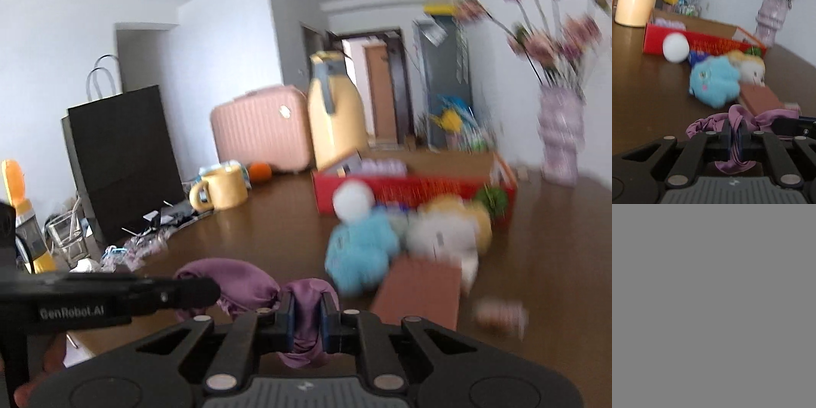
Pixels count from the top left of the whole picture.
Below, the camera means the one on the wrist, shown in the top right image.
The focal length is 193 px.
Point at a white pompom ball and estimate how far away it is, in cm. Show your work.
Position in the image: (675, 47)
Opposite edges: (675, 32), (675, 63)
Span in pixels = 63 - 32 = 31 px
Real span ≈ 6.9 cm
Distance = focal length × real span / span in pixels = 193 × 6.9 / 31 = 43.0 cm
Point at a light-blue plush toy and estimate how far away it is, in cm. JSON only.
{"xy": [714, 81], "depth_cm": 31.5}
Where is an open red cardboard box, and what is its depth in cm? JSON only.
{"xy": [710, 44], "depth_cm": 47.2}
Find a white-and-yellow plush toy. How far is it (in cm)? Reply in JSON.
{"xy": [751, 67], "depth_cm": 38.6}
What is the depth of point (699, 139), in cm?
9.0
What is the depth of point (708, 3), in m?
2.11
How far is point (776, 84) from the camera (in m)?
0.50
